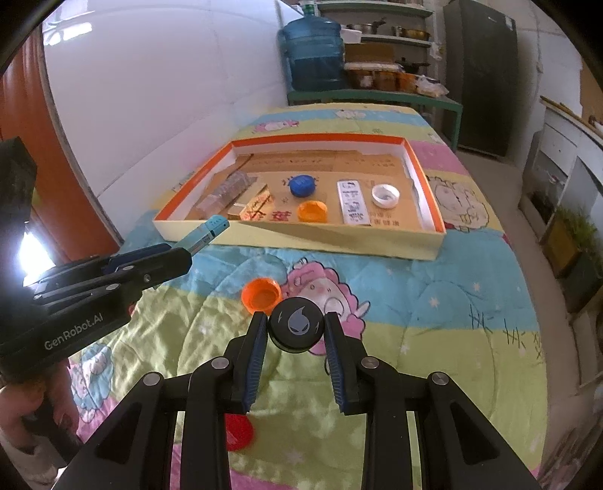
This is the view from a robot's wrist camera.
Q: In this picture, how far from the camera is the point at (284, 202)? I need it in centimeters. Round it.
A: ~26 centimeters
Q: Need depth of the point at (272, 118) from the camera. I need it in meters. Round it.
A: ~0.58 meters
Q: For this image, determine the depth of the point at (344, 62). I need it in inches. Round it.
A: ~31 inches
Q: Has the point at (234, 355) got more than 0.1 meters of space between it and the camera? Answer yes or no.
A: No
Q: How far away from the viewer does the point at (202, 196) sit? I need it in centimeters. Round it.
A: ~30 centimeters
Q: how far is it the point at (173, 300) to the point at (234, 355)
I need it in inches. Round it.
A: ~6 inches
